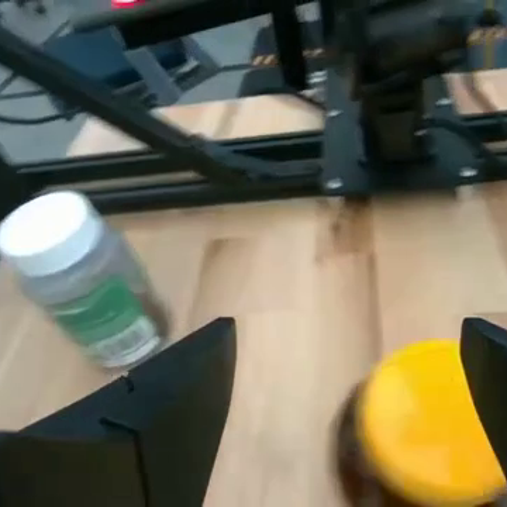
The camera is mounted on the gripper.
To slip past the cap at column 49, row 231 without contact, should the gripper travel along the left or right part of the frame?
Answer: right
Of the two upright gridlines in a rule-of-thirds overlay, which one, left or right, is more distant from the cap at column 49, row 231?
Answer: right
